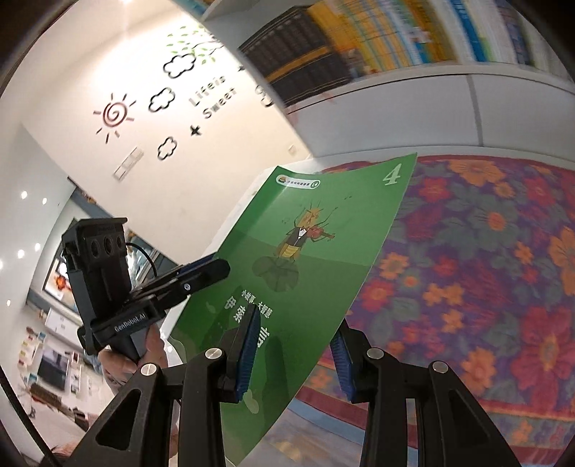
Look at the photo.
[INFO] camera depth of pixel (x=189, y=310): 20 centimeters
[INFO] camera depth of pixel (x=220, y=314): 17 centimeters
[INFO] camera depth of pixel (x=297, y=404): 26 centimeters
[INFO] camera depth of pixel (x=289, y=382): 10 centimeters
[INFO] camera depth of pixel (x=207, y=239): 157 centimeters
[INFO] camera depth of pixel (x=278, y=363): 11 centimeters
